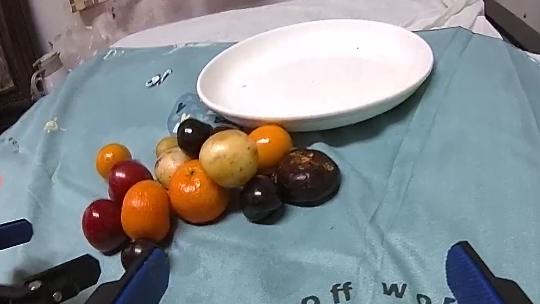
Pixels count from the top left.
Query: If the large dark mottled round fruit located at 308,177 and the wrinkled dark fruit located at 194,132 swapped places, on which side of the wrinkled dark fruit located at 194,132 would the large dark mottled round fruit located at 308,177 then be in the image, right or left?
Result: left
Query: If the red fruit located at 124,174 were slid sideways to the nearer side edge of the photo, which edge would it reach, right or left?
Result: left
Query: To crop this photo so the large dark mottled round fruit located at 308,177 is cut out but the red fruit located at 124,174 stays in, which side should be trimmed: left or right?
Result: right
